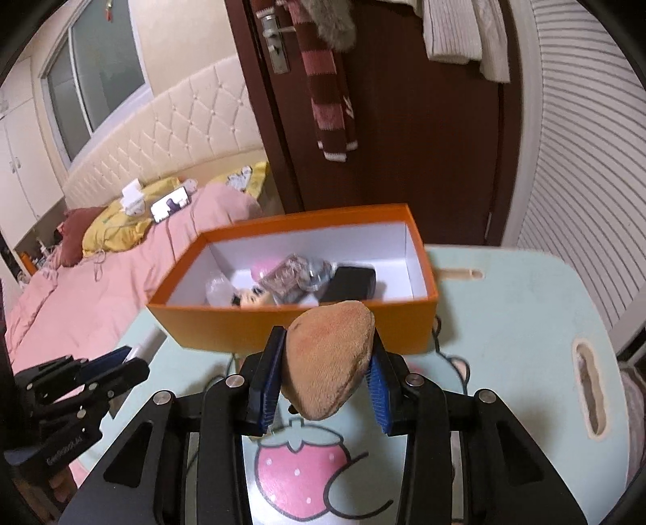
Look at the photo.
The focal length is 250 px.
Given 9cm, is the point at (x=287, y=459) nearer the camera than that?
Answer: No.
